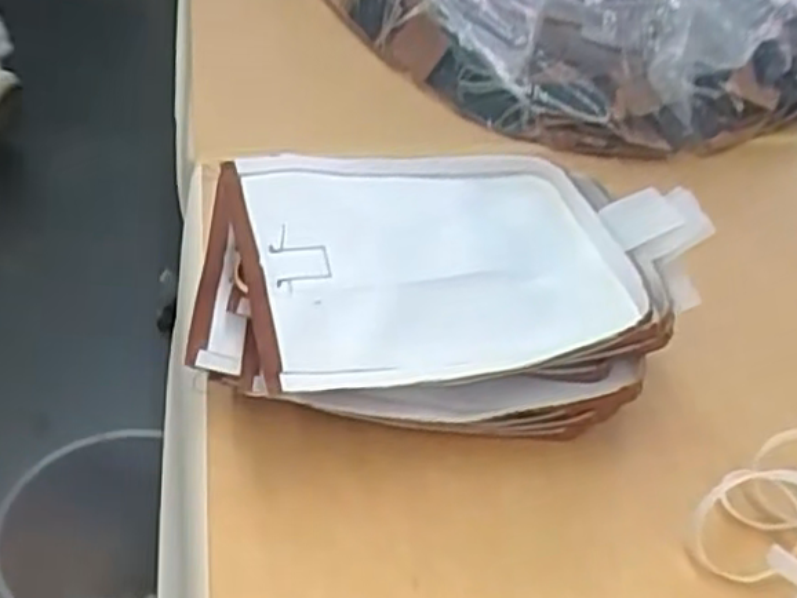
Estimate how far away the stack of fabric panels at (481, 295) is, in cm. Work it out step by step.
Endpoints: (212, 213), (695, 298)
Physical size ≈ 23.1 cm
Size in pixels = sqrt((695 - 212)^2 + (298 - 213)^2) = 490 px
Focal length ≈ 930 px
Depth = focal length * physical size / size in pixels = 930 * 23.1 / 490 = 43.8 cm
